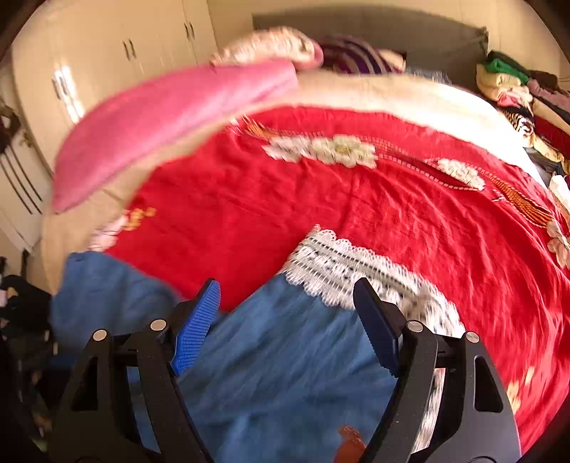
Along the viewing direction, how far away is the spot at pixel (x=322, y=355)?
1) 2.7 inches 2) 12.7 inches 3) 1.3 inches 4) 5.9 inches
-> 4) 5.9 inches
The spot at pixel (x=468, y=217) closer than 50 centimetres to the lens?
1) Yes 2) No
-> 1) Yes
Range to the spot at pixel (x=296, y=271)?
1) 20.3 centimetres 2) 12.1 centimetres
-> 1) 20.3 centimetres
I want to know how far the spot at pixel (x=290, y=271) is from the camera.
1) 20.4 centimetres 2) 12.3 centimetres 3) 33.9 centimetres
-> 1) 20.4 centimetres
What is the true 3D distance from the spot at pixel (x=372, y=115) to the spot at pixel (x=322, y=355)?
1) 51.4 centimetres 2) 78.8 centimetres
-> 1) 51.4 centimetres
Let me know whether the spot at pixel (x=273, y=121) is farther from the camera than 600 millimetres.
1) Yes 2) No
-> 2) No
